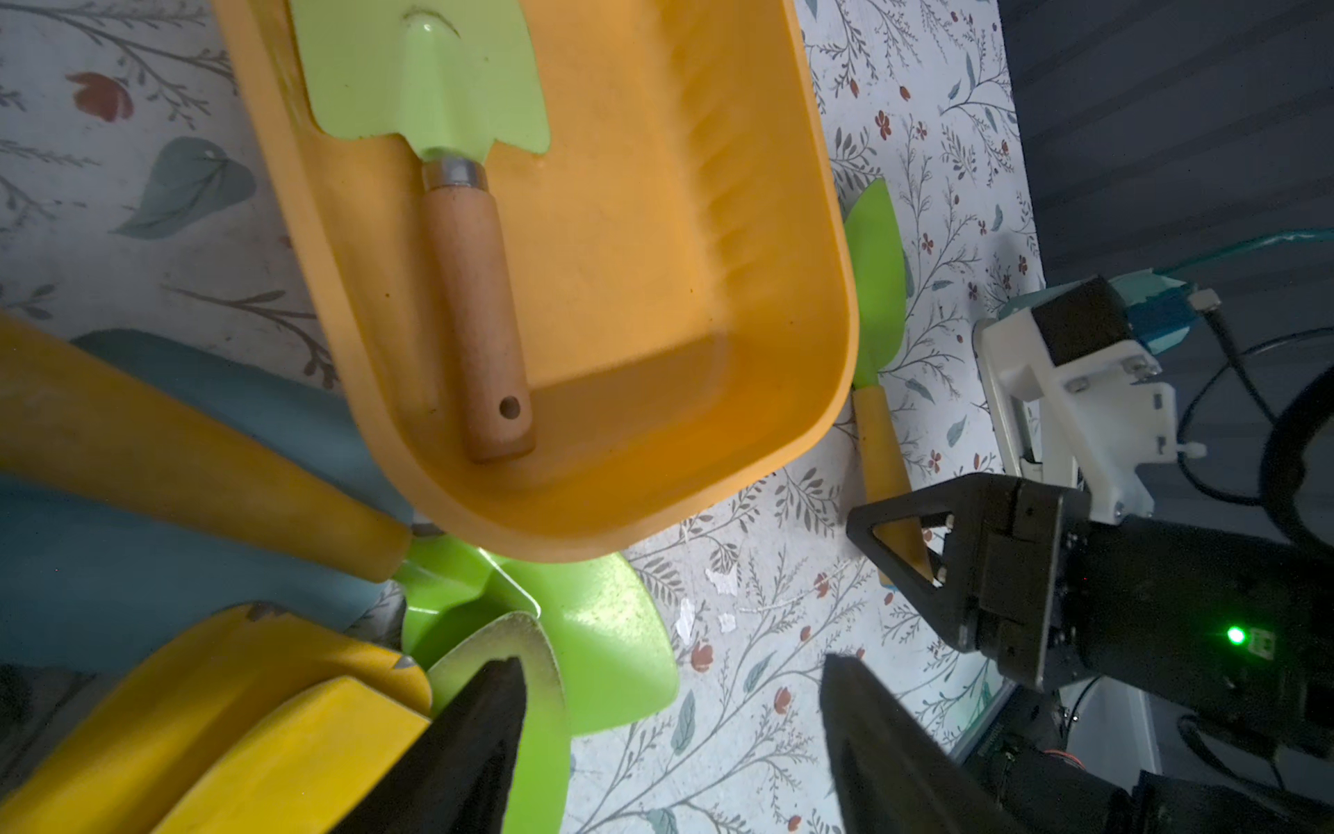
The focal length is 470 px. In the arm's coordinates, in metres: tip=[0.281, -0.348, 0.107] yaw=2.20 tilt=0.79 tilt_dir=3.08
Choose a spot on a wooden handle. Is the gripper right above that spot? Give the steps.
Wooden handle: pixel (467, 290)
Spot straight below the gripper: (537, 592)
Offset right in the picture ~ -0.030 m
Offset up in the picture ~ 0.092 m
Picture right, in the arm's axes = (cos(yaw), sin(yaw)) = (cos(2.20), sin(2.20)) = (-0.589, 0.808)
Picture up, in the arm's axes = (-sin(yaw), cos(yaw)) = (-0.808, -0.589)
Move = offset right * picture right + offset up * picture up = -0.030 * (-0.589, 0.808) + 0.092 * (-0.808, -0.589) = (-0.057, -0.078) m
Goal = tip + move = (0.281, -0.348) + (-0.057, -0.078) = (0.224, -0.426) m
Length of the move = sqrt((-0.057)**2 + (-0.078)**2) = 0.097 m
Lined up (within 0.02 m)? 0.097 >= 0.02, so no
